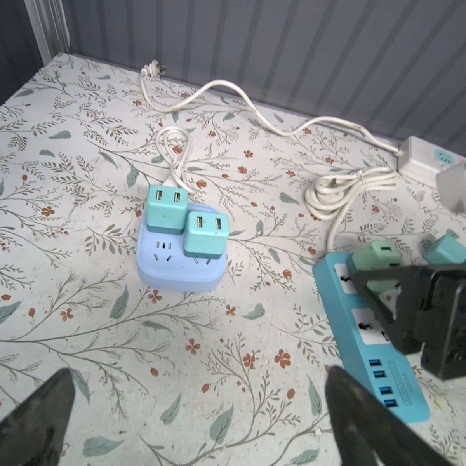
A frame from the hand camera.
### In a photo editor, should I drag the blue power strip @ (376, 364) left or right to bring it horizontally closer to the plug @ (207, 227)?
Left.

### Want the blue power strip closer to the image centre? Push it from which side, left or right?
Right.

